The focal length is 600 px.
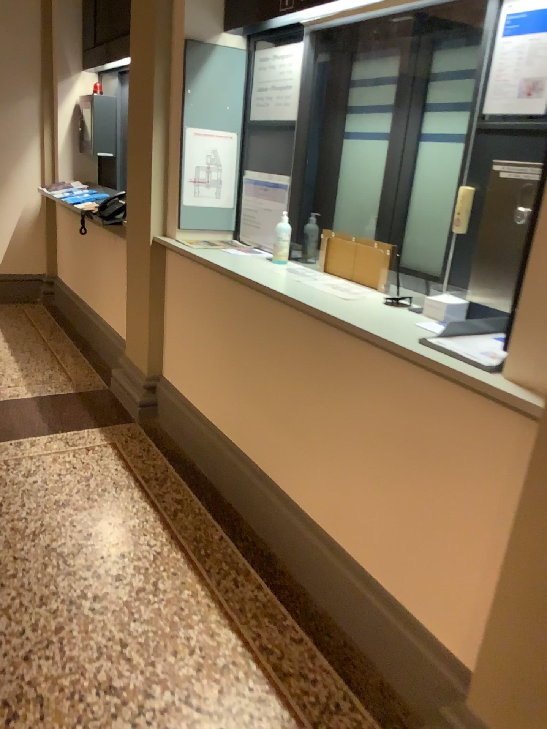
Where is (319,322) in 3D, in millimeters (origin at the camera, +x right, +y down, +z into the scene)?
(151, -112, 1946)

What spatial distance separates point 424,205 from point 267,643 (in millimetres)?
1592

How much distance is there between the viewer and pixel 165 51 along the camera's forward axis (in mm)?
2875

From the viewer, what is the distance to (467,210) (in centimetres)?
180

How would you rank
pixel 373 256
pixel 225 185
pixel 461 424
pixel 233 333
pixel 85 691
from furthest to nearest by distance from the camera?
pixel 225 185 → pixel 233 333 → pixel 373 256 → pixel 85 691 → pixel 461 424

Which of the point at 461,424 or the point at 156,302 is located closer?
the point at 461,424

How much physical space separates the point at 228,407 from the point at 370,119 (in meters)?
1.33

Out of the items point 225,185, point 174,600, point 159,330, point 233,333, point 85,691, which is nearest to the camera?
point 85,691

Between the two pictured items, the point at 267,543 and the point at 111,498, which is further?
the point at 111,498

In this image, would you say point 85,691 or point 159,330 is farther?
point 159,330

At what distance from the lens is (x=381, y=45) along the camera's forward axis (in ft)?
7.58

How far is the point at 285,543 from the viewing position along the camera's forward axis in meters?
2.20

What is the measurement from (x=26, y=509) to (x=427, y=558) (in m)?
1.61

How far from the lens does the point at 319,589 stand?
201 centimetres

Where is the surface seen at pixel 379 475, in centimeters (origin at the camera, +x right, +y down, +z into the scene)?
(32, 35, 179)

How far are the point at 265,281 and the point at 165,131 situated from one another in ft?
3.88

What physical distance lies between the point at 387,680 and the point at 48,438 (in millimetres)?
2006

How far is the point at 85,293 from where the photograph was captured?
472 cm

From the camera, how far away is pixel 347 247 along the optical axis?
91.0 inches

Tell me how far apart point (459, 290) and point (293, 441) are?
0.78 m

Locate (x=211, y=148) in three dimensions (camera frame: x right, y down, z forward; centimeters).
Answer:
(-30, -101, 291)

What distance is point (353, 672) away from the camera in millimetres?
1781

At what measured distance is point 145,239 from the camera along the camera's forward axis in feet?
10.2
